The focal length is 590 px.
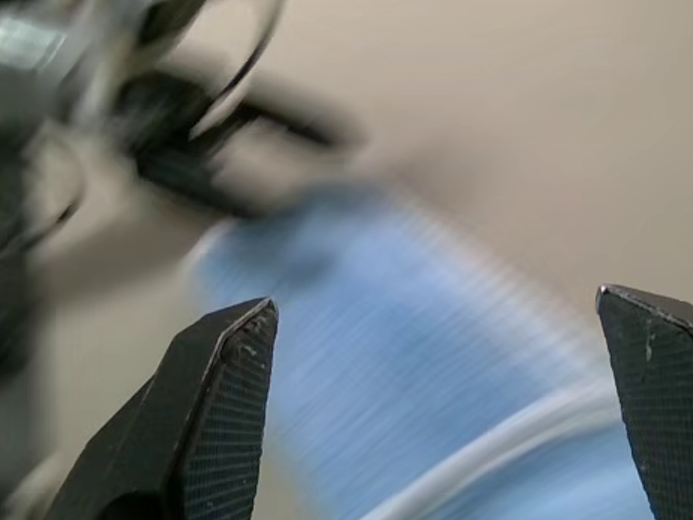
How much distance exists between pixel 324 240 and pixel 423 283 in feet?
0.20

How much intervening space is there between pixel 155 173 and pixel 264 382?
21.7cm

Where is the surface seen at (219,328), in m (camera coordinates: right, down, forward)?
(-0.017, 0.009, 0.081)

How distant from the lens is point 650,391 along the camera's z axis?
82mm

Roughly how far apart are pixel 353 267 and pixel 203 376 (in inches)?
7.76

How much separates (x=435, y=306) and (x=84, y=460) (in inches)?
7.14

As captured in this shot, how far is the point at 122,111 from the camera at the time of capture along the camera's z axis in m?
0.28

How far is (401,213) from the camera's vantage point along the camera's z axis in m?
0.28

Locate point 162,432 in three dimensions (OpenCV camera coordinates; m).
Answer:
(-0.020, 0.019, 0.064)

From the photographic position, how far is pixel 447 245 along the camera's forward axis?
10.08 inches

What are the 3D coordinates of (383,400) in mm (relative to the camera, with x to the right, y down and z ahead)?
(13, 51, 210)

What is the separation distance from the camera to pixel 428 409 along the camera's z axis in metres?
0.20

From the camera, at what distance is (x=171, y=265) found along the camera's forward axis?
31.8 cm

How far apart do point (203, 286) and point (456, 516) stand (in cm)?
17.6

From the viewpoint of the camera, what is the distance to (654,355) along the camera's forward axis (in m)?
0.08

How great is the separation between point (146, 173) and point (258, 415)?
8.84 inches

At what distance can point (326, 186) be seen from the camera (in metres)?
0.31

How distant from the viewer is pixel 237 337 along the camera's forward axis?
3.21 inches
